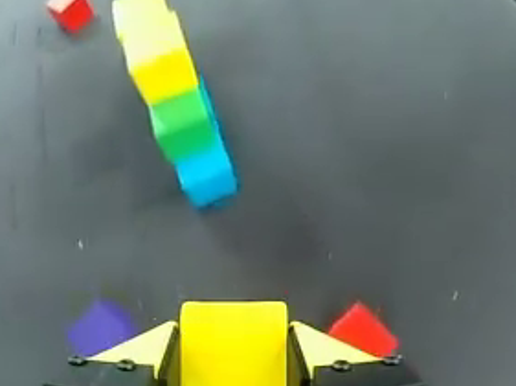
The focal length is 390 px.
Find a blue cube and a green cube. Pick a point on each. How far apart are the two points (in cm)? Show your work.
Blue cube: pixel (204, 173), depth ≈ 21.9 cm
Green cube: pixel (184, 127), depth ≈ 20.0 cm
Difference across the image ≈ 2.5 cm
Depth difference = 21.9 - 20.0 = 1.9 cm
Total distance = √(difference across the image² + depth difference²) = √(2.5² + 1.9²) = 3.1 cm
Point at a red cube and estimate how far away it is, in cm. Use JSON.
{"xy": [70, 8], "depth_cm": 31.9}
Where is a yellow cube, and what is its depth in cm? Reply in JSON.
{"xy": [234, 348], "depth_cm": 10.7}
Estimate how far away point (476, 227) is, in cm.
21.1
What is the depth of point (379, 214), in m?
0.225
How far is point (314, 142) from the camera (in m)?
0.251
